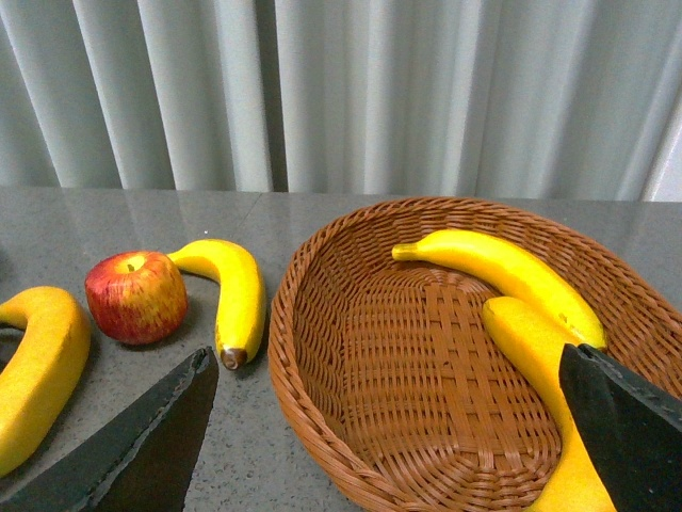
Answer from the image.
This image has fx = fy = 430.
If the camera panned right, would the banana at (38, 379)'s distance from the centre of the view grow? yes
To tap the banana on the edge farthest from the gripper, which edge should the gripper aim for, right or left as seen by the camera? left
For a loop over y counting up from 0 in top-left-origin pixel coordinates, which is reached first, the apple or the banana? the apple
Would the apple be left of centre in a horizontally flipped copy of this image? no
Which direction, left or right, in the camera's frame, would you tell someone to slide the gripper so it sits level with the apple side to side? left
